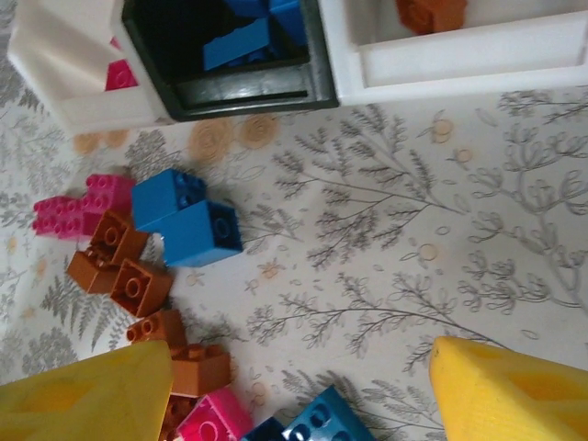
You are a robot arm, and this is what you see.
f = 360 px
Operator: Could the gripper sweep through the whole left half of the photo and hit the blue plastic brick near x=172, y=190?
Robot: yes
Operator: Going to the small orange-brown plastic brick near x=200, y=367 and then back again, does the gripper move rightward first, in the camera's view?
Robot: no
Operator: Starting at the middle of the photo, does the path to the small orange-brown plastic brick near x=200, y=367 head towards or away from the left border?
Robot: towards
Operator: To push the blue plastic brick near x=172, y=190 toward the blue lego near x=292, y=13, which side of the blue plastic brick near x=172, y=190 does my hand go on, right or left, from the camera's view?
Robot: left
